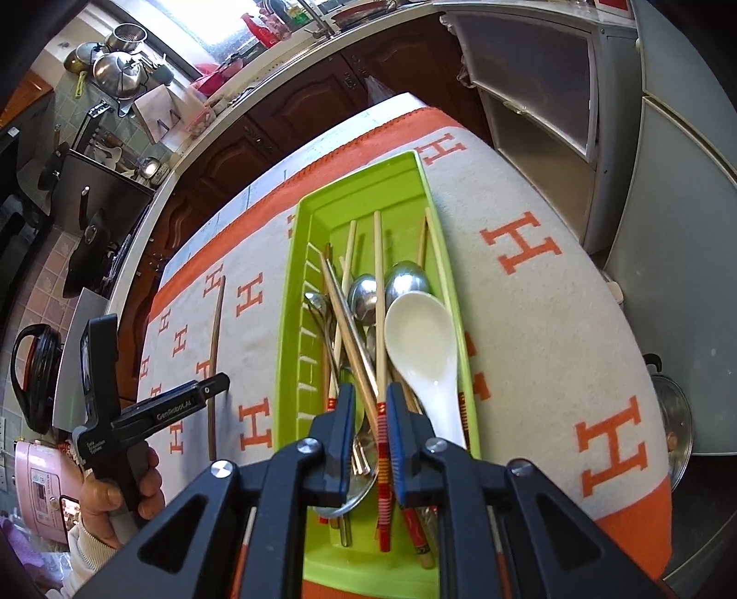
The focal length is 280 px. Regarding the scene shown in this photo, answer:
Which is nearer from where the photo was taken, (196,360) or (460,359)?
(460,359)

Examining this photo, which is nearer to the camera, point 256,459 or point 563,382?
point 563,382

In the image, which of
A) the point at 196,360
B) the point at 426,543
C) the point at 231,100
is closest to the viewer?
the point at 426,543

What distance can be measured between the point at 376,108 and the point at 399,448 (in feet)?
1.586

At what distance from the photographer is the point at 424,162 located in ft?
0.836

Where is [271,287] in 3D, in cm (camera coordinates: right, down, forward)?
(-10.4, -3.1, 28.6)

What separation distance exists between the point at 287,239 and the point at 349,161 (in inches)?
5.01

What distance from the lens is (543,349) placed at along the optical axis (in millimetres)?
145

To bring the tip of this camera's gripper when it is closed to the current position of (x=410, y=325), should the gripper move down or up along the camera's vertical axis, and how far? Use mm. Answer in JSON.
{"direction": "up", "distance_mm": 32}

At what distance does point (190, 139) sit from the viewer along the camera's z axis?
0.906 m

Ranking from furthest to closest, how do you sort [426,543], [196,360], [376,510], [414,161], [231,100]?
[231,100], [196,360], [414,161], [376,510], [426,543]

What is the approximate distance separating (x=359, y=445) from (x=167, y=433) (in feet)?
1.062

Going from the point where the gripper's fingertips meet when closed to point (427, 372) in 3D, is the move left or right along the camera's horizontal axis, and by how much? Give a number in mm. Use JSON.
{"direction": "right", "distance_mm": 31}

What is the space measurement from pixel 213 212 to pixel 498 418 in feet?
3.740

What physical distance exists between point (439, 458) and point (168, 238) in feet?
3.091

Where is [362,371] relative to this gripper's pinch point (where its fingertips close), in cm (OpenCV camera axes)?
(-0.6, -0.2, 4.4)

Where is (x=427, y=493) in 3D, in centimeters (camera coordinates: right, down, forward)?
(1.6, 4.9, 6.5)

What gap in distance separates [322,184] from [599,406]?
1.170 ft

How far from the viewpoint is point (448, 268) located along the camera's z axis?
0.144m

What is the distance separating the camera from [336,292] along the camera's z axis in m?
0.207

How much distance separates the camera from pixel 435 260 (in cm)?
20.2

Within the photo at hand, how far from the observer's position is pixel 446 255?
0.148m

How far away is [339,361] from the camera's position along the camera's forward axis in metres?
0.191

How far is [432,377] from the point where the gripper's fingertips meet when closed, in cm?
3.9

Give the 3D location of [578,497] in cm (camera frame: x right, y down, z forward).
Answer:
(11.6, 10.0, 9.9)

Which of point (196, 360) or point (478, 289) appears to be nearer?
point (478, 289)

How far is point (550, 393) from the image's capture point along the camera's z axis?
0.438 feet
